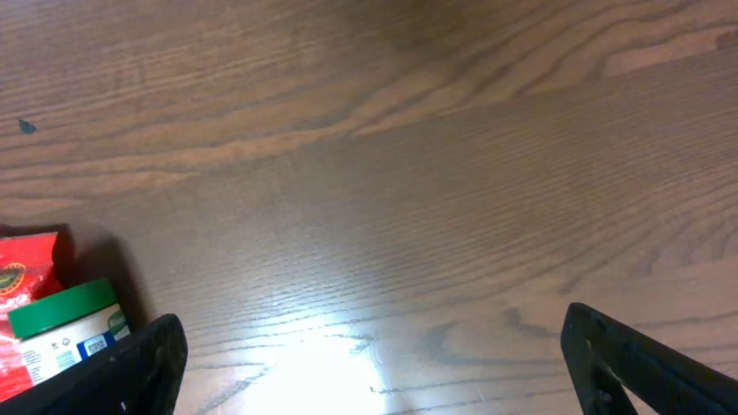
Q: If a crop mistakenly cut the red snack packet near <29, 283> out of the photo, which half was kept, right or left?
A: Right.
Q: Which sideways direction, left or right, would not bring the gripper nearer to the barcode near <65, 355> as the camera sees it?
A: Right.
